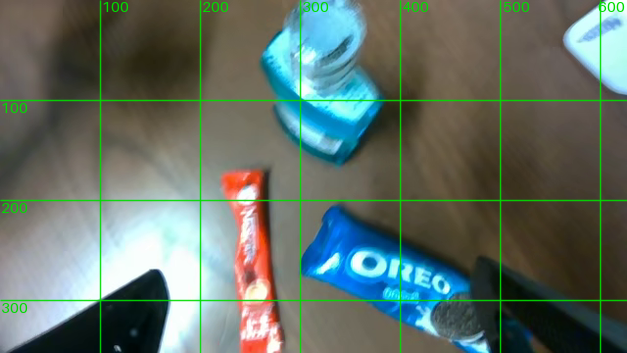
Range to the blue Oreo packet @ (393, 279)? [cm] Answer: around 25.6 centimeters
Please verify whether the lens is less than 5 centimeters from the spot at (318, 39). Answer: no
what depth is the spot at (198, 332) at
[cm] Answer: around 26.8 centimeters
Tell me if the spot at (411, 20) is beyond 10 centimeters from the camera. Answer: yes
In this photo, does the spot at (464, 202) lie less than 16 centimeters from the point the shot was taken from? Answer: no
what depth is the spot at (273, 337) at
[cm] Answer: around 26.5 centimeters
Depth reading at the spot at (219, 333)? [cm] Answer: around 26.9 centimeters
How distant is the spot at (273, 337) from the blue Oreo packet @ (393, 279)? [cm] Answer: around 11.1 centimeters
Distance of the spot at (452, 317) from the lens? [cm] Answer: around 25.4 centimeters
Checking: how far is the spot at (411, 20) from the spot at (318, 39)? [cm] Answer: around 23.2 centimeters
